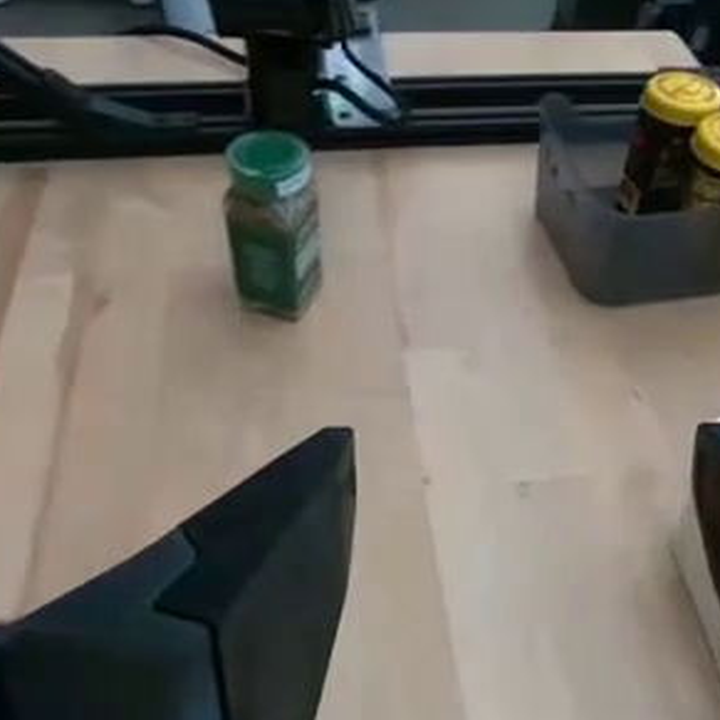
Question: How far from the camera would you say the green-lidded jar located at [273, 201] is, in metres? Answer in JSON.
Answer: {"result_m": 0.432}

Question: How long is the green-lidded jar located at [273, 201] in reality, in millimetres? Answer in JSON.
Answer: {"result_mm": 112}

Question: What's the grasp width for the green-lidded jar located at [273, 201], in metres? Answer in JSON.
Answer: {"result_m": 0.050}

